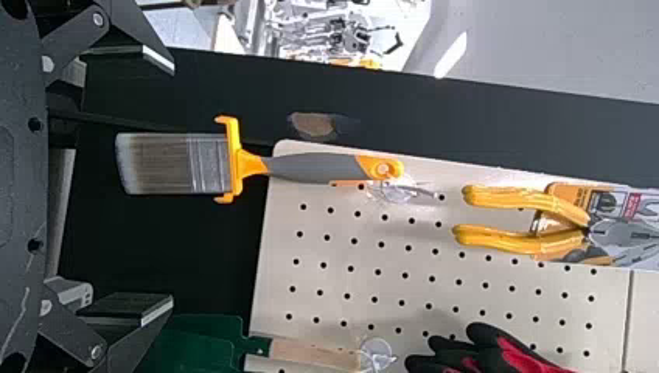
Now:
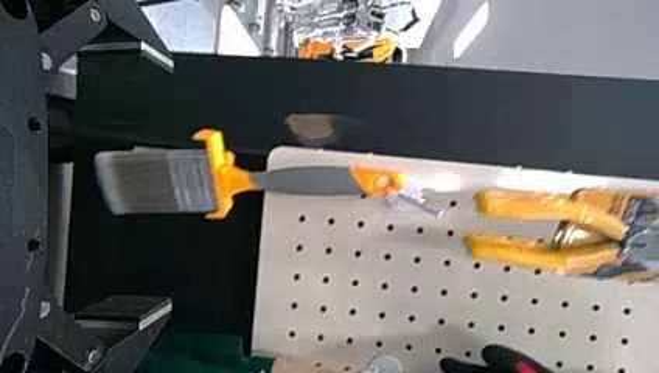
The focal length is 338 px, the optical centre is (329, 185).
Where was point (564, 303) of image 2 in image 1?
[538, 291]
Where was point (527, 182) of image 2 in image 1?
[507, 179]
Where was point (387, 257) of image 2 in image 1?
[381, 244]
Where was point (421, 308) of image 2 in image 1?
[411, 293]
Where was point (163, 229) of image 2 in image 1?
[165, 216]
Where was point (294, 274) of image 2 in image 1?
[293, 258]
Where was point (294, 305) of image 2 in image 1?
[292, 288]
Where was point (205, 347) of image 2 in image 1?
[206, 326]
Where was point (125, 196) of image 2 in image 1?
[141, 176]
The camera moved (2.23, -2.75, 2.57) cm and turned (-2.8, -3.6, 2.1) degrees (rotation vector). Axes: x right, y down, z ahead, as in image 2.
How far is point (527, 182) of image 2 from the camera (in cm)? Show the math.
Match in image 1: (507, 179)
Lens distortion: small
With the camera's turn undone = (507, 179) rotated by (2.8, 3.6, -2.1) degrees = (535, 155)
Shift in y = 155 - 182 = -27 px
Pixels from centre = 155 - 185 = -30 px
Depth = (focal length * move down - pixels from centre * move ahead) / shift = (338 * (-2.75) - (-30) * 2.57) / (-27) = (-929.5 - (-77.1)) / (-27) = -852.4 / (-27) = 31.6 cm
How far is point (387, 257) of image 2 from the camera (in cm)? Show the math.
Match in image 1: (381, 244)
Lens distortion: small
With the camera's turn undone = (381, 244) rotated by (2.8, 3.6, -2.1) degrees = (404, 225)
Shift in y = 225 - 257 = -32 px
Pixels from centre = 225 - 185 = 40 px
Depth = (focal length * move down - pixels from centre * move ahead) / shift = (338 * (-2.75) - 40 * 2.57) / (-32) = (-929.5 - 102.8) / (-32) = -1032.3 / (-32) = 32.3 cm
